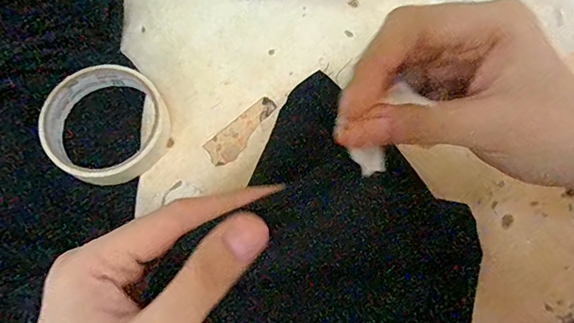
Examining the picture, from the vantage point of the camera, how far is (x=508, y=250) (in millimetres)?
325

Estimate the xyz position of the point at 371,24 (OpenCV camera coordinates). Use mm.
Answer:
(72, -117, 379)

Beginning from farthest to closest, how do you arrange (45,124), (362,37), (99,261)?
1. (362,37)
2. (45,124)
3. (99,261)

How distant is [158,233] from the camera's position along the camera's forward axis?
0.174 m

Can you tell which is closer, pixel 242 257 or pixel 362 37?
pixel 242 257

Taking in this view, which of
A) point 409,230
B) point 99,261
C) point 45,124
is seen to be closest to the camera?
point 99,261

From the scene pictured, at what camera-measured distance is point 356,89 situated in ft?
0.557

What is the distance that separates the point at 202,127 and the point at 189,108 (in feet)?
0.063

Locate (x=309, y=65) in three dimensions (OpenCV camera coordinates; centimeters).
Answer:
(1.8, -7.9, 36.9)

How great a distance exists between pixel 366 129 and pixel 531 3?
0.311 m

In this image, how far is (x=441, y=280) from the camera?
11.50 inches

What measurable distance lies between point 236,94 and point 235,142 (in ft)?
0.134

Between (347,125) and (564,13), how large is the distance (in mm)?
320

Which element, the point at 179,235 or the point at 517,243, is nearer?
the point at 179,235

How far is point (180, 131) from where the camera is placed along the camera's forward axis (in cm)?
35.6

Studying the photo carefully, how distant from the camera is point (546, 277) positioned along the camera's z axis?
31.9 cm

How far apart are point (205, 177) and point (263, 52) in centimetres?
11.5

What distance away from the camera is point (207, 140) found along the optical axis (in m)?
0.354

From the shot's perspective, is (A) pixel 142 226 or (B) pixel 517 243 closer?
(A) pixel 142 226

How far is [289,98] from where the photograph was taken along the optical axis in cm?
35.7

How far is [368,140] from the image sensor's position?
0.570ft

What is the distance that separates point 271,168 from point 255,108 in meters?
0.061

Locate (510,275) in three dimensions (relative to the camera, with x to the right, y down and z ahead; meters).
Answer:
(0.158, 0.080, 0.320)
